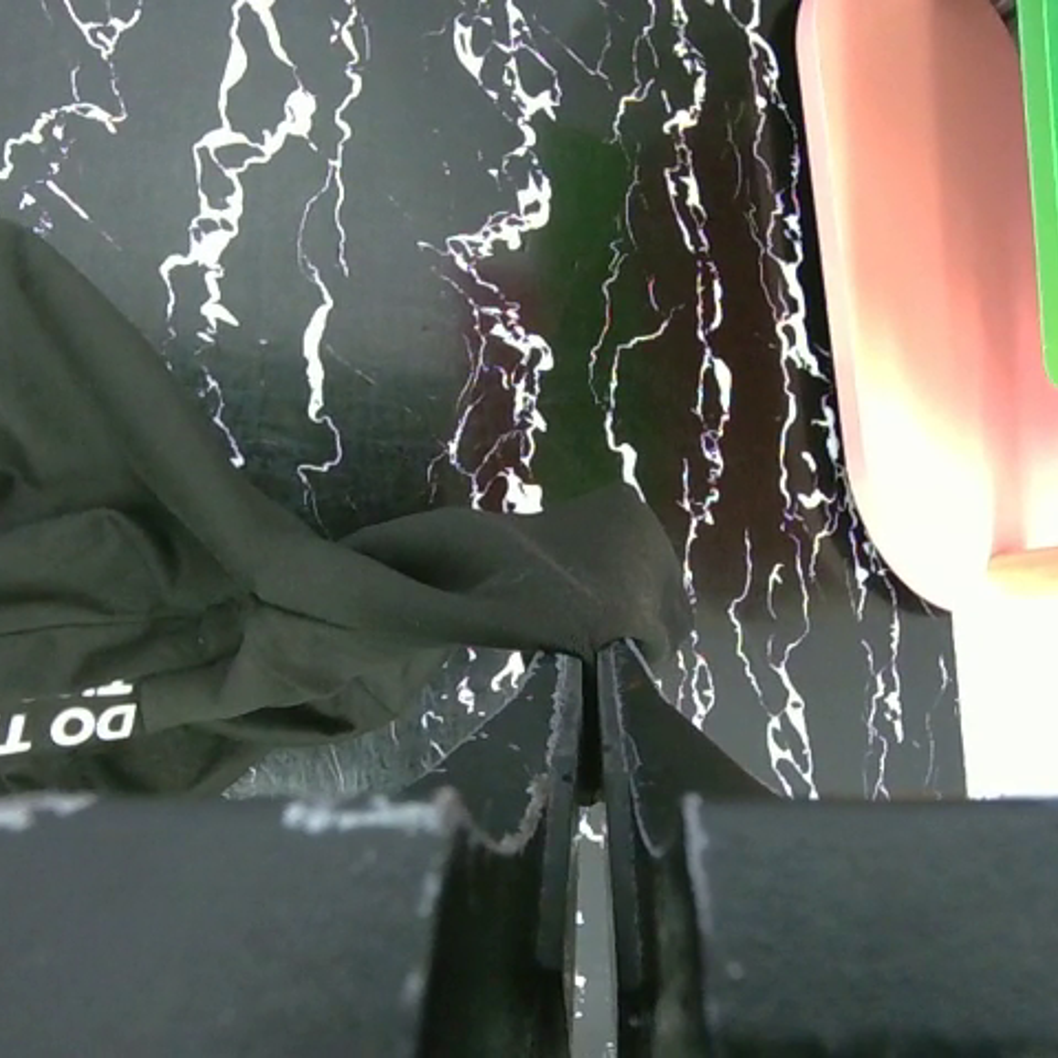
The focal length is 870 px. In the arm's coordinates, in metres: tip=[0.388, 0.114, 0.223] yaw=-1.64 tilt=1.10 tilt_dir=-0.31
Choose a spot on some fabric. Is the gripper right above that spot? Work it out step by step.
Fabric: pixel (113, 618)
Where the gripper would land: (388, 671)
Error right in the picture: about -0.086 m
Error up in the picture: about 0.017 m
Picture right, in the arm's axes = (cos(yaw), sin(yaw)) = (cos(-1.64), sin(-1.64)) = (-0.069, -0.998)
Picture up, in the arm's axes = (-sin(yaw), cos(yaw)) = (0.998, -0.069)
Move = error right * picture right + error up * picture up = -0.086 * (-0.069, -0.998) + 0.017 * (0.998, -0.069) = (0.023, 0.085) m
Goal = tip + move = (0.388, 0.114) + (0.023, 0.085) = (0.411, 0.199) m
Distance to move = sqrt(0.023^2 + 0.085^2) = 0.088 m
Lined up (within 0.02 m)? 0.088 >= 0.02, so no
